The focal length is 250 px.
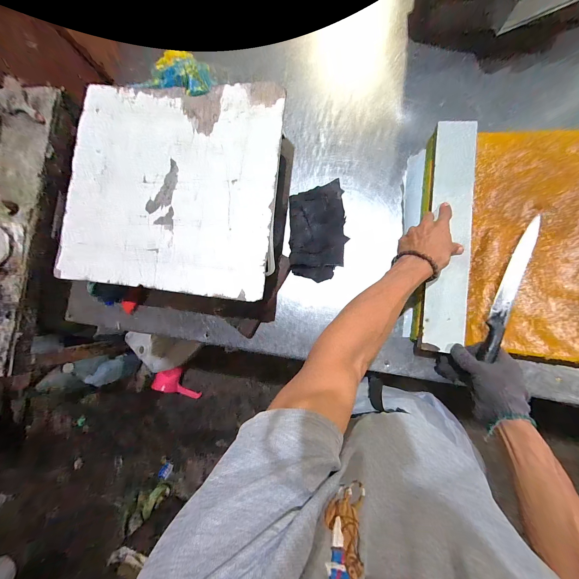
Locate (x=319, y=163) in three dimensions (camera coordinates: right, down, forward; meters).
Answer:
(0.071, -0.294, 0.592)

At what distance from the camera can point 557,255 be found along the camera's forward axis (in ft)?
1.518

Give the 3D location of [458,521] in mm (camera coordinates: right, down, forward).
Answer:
(137, 188, 205)

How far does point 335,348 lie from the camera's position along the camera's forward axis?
11.60 inches

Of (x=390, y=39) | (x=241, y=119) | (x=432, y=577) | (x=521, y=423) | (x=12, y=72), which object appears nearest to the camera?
(x=432, y=577)

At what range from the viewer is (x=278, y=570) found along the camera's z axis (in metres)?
0.131

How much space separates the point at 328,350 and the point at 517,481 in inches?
12.69

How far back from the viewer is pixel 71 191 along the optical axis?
53.6 centimetres

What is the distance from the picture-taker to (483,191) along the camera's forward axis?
49.4 centimetres

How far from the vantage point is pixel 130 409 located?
1.605 m

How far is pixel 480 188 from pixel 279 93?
0.428 metres

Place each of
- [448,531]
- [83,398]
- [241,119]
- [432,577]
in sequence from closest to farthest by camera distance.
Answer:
[432,577] < [448,531] < [241,119] < [83,398]

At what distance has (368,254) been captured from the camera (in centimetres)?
53.7

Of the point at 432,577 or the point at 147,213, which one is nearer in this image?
the point at 432,577

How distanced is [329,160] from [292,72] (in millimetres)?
268

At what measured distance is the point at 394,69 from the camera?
0.577 meters

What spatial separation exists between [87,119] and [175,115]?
0.647 feet

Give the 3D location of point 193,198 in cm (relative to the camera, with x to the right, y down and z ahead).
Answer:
(-18.8, -17.7, 49.4)

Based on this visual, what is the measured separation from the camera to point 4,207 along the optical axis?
35.94 inches

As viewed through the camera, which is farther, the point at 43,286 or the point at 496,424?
the point at 43,286

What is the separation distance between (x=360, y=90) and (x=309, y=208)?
1.019ft

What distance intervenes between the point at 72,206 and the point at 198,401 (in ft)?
4.246

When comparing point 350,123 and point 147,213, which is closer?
point 147,213
